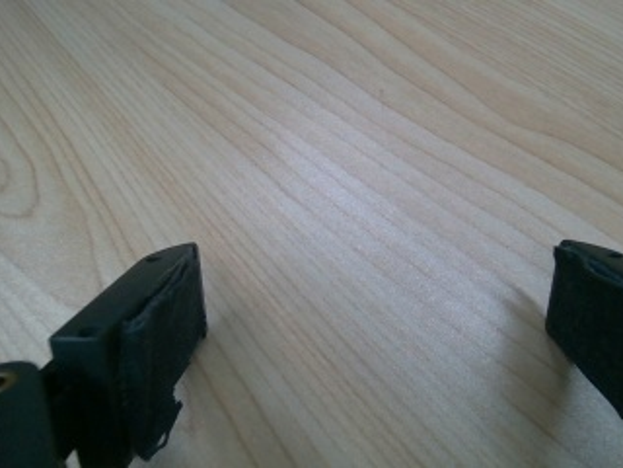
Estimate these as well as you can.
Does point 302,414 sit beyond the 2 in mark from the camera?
yes
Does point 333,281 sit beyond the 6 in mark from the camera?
no
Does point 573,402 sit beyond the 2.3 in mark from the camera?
yes
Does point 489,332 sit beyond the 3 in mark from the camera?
yes
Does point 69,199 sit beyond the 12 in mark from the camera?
no
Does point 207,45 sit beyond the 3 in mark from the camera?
yes
